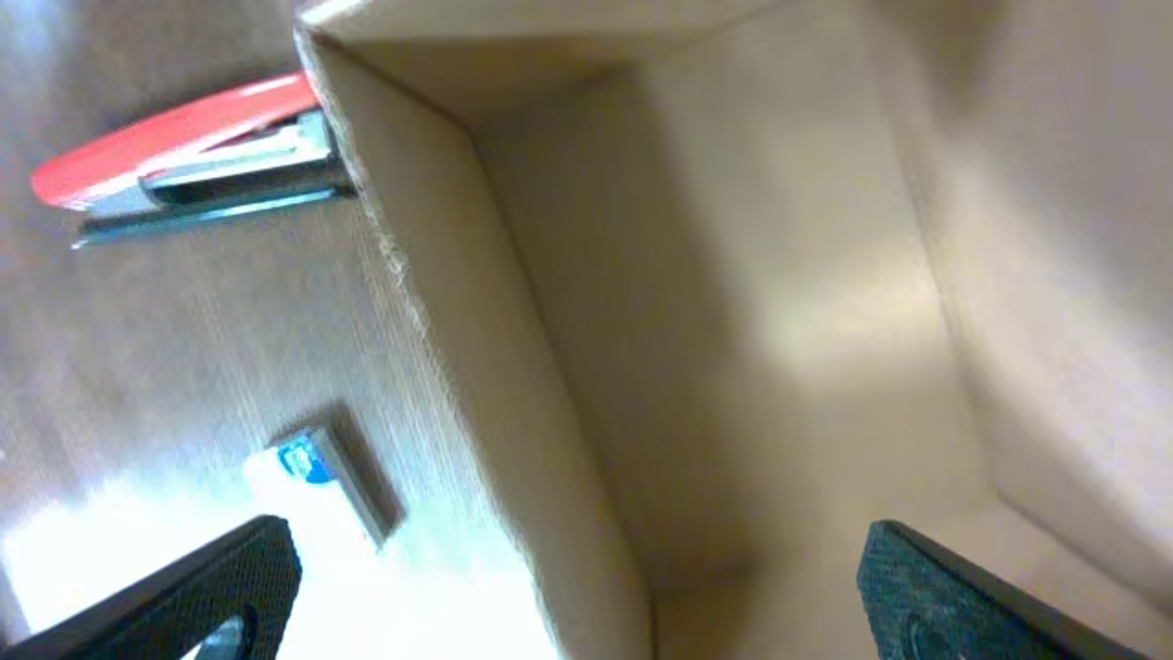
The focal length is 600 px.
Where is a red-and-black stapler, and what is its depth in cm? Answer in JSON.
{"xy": [226, 158], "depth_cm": 19.1}
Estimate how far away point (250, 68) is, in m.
0.203
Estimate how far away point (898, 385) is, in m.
0.203
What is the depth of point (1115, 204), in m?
0.111
